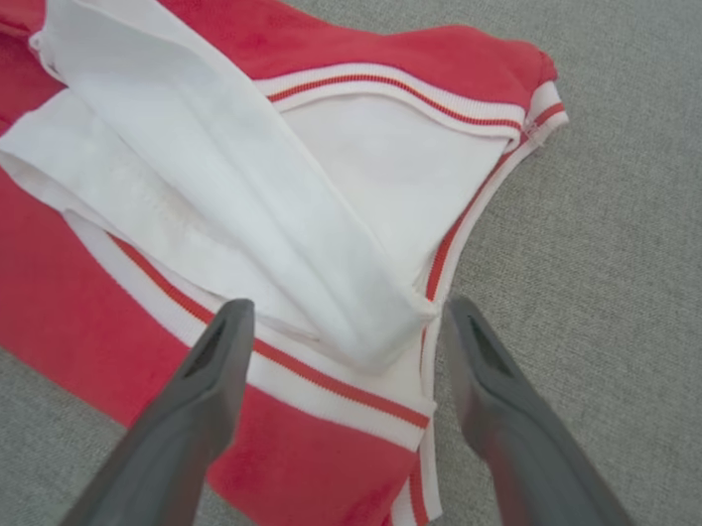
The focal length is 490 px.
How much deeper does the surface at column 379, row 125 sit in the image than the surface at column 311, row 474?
0.03 metres.
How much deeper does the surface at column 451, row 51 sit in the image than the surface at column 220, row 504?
0.03 metres.
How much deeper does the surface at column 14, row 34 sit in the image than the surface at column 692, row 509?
0.03 metres.
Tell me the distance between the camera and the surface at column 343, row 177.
0.15 metres.
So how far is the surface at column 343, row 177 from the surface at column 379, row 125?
0.02 metres.
